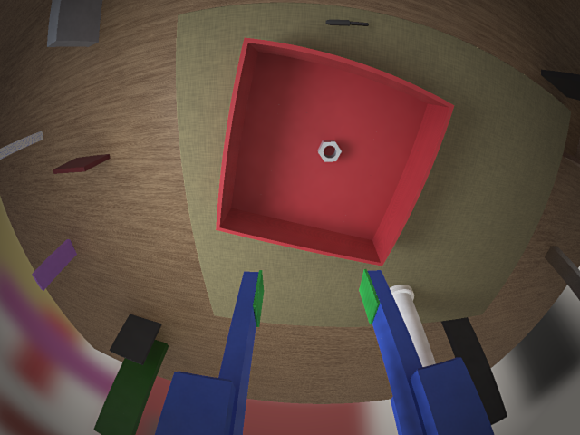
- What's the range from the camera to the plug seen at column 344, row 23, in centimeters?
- 25.6 cm.
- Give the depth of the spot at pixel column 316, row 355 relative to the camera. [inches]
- 87.0 in.
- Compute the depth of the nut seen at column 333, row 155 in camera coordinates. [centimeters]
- 36.2 cm.
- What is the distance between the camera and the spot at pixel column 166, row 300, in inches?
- 75.0 in.
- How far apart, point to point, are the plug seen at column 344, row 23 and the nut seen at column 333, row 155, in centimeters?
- 21.7 cm.
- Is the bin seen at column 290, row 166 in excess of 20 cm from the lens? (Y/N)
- Y.
